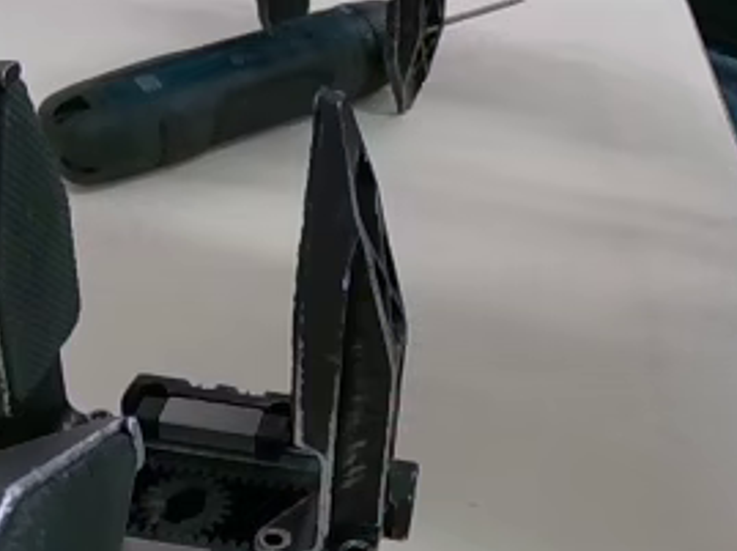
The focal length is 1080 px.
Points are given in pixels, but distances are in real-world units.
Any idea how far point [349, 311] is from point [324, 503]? 3.7 cm.
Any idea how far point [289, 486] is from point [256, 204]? 21.6 cm.
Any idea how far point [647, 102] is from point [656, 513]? 27.8 cm.
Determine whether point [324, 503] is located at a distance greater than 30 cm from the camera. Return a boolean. False
